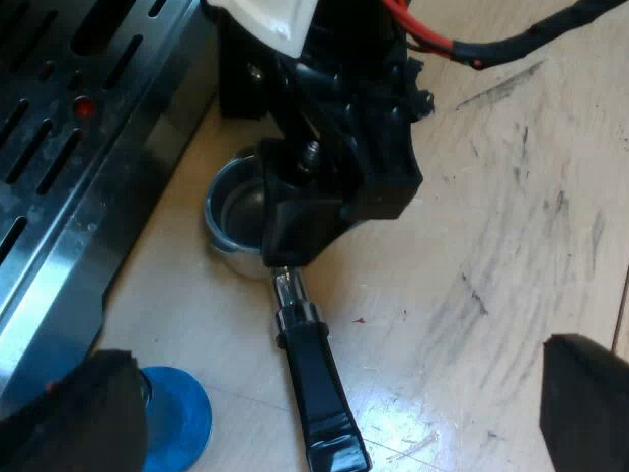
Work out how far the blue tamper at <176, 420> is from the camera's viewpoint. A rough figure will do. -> The blue tamper at <176, 420> sits about 26 centimeters away.
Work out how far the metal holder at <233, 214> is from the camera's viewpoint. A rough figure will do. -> The metal holder at <233, 214> sits about 31 centimeters away.
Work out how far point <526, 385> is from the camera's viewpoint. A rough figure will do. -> Point <526, 385> sits about 30 centimeters away.
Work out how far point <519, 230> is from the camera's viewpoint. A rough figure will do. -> Point <519, 230> sits about 33 centimeters away.
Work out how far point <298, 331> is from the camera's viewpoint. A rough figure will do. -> Point <298, 331> sits about 28 centimeters away.
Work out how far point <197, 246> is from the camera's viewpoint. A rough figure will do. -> Point <197, 246> sits about 32 centimeters away.
